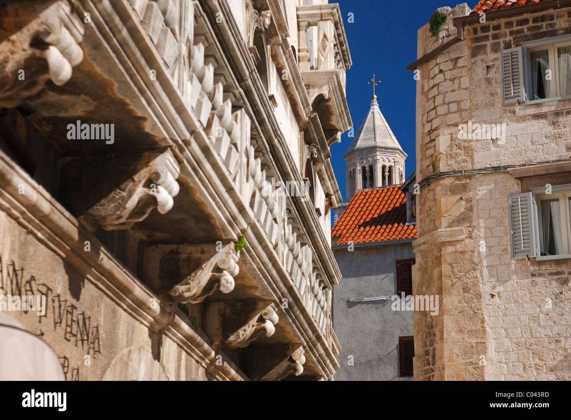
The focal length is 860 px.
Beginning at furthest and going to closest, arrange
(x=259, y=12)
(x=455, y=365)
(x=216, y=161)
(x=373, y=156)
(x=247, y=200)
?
(x=373, y=156), (x=455, y=365), (x=259, y=12), (x=247, y=200), (x=216, y=161)

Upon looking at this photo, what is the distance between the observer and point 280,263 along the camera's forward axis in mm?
9969

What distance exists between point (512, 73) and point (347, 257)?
1831cm

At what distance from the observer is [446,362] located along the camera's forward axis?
14.8 meters

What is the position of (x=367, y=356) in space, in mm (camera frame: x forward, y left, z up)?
(31766, -3015, -5375)

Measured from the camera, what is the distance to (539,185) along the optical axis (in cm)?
1512

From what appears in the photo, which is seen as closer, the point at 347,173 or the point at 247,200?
the point at 247,200

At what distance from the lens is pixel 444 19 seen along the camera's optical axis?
55.2ft

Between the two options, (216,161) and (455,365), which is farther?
(455,365)

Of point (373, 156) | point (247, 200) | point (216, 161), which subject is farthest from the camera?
point (373, 156)

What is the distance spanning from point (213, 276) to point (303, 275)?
4.19 m

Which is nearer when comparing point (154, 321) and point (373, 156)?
point (154, 321)

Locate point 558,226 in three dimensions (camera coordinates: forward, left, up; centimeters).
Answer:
(1488, -471, -29)

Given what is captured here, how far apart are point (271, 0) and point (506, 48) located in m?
5.98

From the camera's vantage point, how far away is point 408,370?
31141 millimetres

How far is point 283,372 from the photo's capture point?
1217cm

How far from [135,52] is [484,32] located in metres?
11.8

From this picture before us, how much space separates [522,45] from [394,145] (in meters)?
50.1

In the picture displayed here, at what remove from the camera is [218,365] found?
34.4 feet

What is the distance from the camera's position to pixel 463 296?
49.3 feet

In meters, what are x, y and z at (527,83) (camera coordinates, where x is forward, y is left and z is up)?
(15.59, -4.37, 2.29)

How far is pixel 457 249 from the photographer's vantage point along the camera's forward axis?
15328 mm

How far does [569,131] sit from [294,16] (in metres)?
5.25
